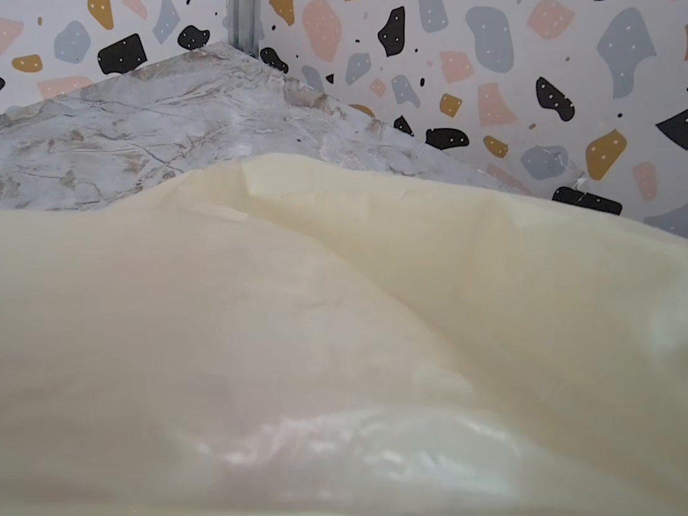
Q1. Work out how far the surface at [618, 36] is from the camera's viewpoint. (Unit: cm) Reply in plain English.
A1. From where the picture was taken, the surface at [618, 36] is about 38.4cm away.

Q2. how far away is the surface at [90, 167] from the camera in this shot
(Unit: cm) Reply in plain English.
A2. From where the picture was taken, the surface at [90, 167] is about 31.5cm away.

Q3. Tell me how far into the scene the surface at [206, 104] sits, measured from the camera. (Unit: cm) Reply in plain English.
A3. In this image, the depth of the surface at [206, 104] is roughly 40.7cm.

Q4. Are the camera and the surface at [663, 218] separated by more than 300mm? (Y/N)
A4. Y

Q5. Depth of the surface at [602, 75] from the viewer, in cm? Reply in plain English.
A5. Seen from the camera, the surface at [602, 75] lies at a depth of 39.9cm.

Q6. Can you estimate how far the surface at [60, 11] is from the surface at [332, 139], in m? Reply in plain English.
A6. The surface at [332, 139] and the surface at [60, 11] are 0.277m apart.

